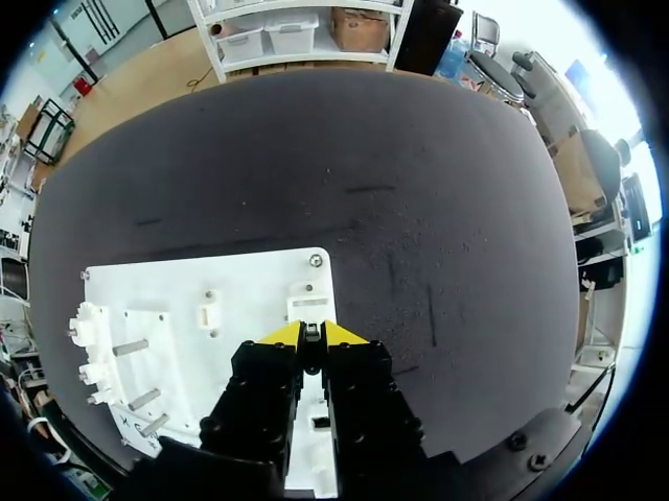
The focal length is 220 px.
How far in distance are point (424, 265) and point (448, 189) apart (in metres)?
0.082

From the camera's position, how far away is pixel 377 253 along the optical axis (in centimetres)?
17.3

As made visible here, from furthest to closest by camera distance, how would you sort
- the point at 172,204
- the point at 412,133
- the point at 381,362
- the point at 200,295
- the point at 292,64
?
1. the point at 292,64
2. the point at 412,133
3. the point at 172,204
4. the point at 200,295
5. the point at 381,362

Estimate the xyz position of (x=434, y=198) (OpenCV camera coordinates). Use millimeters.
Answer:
(104, -42, 184)

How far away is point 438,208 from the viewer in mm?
183

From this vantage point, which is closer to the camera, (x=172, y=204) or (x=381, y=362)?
(x=381, y=362)

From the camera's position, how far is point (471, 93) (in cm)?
22.5

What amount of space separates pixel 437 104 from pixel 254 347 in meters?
0.307

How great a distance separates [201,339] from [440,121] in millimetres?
329

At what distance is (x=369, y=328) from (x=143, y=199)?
252 millimetres

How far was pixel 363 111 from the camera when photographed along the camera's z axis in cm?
20.0

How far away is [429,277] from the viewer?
6.72 inches

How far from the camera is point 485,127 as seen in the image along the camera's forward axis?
21.0 cm

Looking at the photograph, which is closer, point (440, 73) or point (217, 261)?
point (217, 261)

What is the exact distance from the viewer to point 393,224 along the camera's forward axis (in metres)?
0.178

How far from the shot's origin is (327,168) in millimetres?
185

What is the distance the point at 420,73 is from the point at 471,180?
1452mm

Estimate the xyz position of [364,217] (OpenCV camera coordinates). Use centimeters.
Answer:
(3.4, -2.2, 17.8)

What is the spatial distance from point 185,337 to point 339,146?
21.6 cm

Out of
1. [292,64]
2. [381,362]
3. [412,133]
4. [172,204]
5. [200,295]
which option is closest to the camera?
[381,362]

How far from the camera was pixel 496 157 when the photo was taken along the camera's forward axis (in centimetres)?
20.1

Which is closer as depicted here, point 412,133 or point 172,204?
point 172,204

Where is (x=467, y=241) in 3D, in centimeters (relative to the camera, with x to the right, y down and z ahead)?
(13.8, -0.2, 17.8)
